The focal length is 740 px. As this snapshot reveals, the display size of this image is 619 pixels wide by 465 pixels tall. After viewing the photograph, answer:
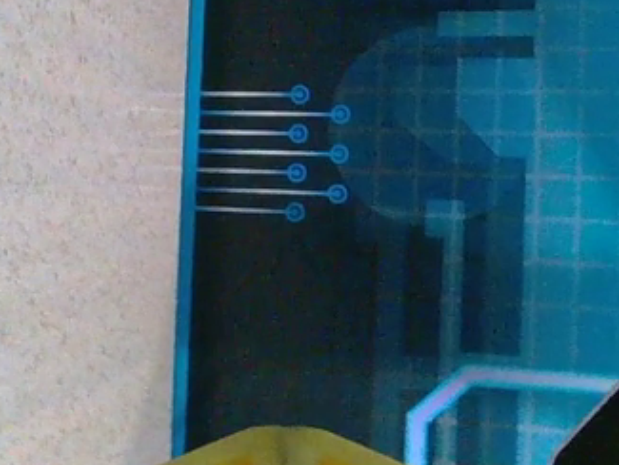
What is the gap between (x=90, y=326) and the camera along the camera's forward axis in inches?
18.86

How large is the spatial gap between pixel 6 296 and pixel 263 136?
0.365 meters

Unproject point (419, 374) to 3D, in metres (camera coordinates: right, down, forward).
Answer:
(0.098, 0.127, 0.679)

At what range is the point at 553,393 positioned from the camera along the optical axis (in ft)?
2.171

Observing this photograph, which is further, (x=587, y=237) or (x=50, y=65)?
(x=587, y=237)

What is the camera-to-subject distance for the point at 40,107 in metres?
0.401

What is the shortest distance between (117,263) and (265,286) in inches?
8.22

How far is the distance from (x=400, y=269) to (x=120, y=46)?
322mm

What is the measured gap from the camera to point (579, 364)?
65.8cm

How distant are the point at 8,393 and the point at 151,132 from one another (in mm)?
247

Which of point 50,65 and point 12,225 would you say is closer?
point 12,225

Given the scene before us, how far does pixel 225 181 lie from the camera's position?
27.86 inches

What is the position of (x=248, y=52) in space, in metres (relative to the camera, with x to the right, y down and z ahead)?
(-0.059, -0.173, 0.705)

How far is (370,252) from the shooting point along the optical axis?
2.250ft

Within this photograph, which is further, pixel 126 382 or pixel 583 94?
pixel 583 94

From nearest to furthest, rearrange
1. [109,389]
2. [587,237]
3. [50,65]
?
[50,65] → [109,389] → [587,237]

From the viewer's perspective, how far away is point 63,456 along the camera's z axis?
1.475 feet

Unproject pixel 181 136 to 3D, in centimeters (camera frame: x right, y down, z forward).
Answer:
(-11.2, -8.4, 64.0)

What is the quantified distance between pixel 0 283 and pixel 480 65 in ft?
1.530

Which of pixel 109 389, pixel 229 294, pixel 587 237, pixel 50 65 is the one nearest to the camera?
pixel 50 65

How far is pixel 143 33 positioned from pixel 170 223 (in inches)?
6.33

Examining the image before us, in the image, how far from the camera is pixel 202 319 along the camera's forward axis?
2.325 feet

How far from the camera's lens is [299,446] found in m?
0.084
